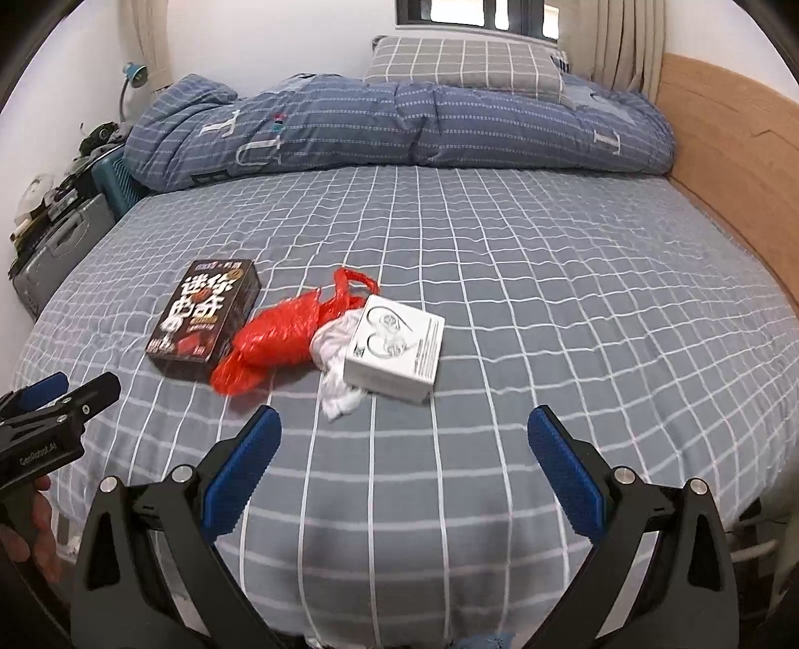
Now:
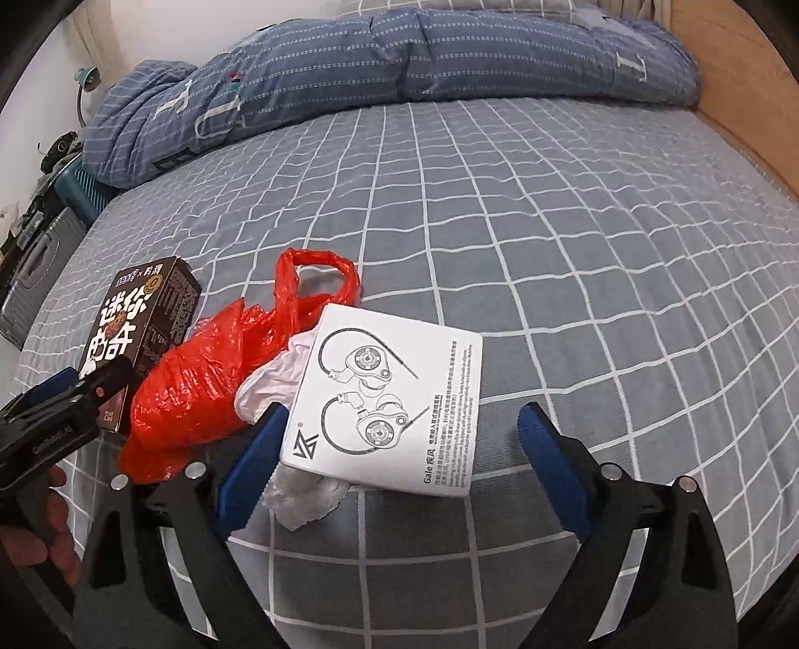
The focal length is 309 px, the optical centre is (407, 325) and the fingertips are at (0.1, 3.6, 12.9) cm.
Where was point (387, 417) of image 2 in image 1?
[397, 344]
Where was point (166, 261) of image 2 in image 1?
[243, 261]
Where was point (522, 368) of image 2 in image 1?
[467, 345]
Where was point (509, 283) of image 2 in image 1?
[466, 303]
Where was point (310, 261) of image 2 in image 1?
[351, 277]
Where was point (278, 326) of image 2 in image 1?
[336, 306]
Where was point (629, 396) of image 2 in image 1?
[533, 367]
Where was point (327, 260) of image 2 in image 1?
[360, 278]
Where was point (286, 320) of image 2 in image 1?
[343, 303]
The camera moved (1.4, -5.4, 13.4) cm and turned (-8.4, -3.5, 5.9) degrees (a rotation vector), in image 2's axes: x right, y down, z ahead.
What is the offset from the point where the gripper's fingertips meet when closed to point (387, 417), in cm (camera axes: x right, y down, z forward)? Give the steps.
Match in image 1: (397, 344)
Lens distortion: small
Corrected for the turn = (397, 344) rotated by (8.4, 3.5, -5.9) degrees = (416, 299)
Parallax in y = 299 - 417 = -118 px
Pixels from centre = 299 - 325 = -26 px
Depth = (focal length * move down - pixels from centre * move ahead) / parallax = (309 * (-5.4) - (-26) * 13.4) / (-118) = (-1668.6 - (-348.4)) / (-118) = -1320.2 / (-118) = 11.2 cm
Right of the camera = (x - centre x) * depth / focal length = (387 - 407) * 11.2 / 309 = -0.7 cm
Down from the camera = (y - centre y) * depth / focal length = (417 - 325) * 11.2 / 309 = 3.3 cm
Offset = (right, down, depth) - fingertips = (-0.7, 3.3, 11.2) - (0.1, 3.6, 12.9) = (-0.8, -0.3, -1.7) cm
If I closed now, would that point be between the fingertips? yes
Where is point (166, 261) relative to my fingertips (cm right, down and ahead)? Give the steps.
Match in image 1: (243, 261)
Lens distortion: too large to triangulate
Depth ≈ 19.5 cm
Right of the camera ≈ -20.1 cm
Down from the camera ≈ -5.3 cm
Offset = (right, down, depth) - fingertips = (-20.1, -5.3, 19.5) - (0.1, 3.6, 12.9) = (-20.2, -8.9, 6.6) cm
If I closed now, would that point be between the fingertips? no
